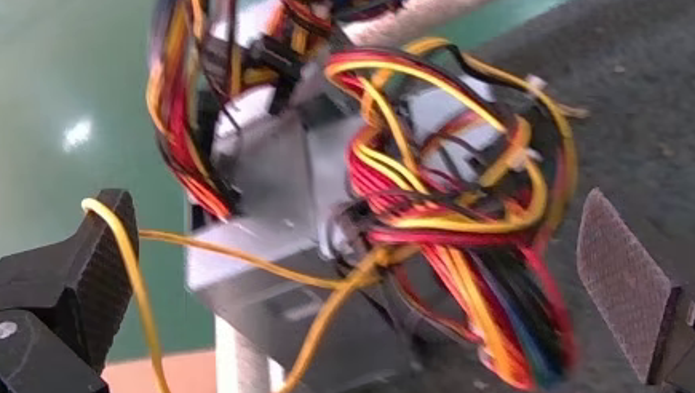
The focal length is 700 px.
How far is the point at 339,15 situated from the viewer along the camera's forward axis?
33.7cm

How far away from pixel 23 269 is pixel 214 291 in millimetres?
206

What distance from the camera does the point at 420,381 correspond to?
39.9 cm

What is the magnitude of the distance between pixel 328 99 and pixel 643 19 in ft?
0.80

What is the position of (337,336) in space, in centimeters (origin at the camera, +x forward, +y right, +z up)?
(36.6, -0.6, -7.3)

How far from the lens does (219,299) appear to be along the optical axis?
1.070 ft

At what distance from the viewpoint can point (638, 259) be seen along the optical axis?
0.412 feet

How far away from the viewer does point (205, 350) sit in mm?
477

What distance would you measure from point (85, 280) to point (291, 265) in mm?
197

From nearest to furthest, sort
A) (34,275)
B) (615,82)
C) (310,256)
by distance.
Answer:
1. (34,275)
2. (310,256)
3. (615,82)

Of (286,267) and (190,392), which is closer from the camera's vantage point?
(286,267)

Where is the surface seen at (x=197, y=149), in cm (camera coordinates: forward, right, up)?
(30.3, -6.6, 2.1)

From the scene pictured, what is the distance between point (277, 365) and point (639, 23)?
31.6 cm

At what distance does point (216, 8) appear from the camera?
28.0 cm

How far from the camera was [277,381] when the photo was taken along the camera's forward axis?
1.241 feet

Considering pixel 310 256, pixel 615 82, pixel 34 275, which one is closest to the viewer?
pixel 34 275

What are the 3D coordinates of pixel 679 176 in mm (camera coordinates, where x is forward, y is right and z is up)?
(391, 182, 11)

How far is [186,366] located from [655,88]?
349 millimetres

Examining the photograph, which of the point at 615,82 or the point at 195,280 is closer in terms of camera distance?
the point at 195,280

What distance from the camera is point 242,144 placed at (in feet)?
1.11

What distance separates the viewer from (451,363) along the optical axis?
39.7 centimetres

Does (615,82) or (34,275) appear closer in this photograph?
(34,275)

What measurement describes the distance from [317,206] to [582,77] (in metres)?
0.23
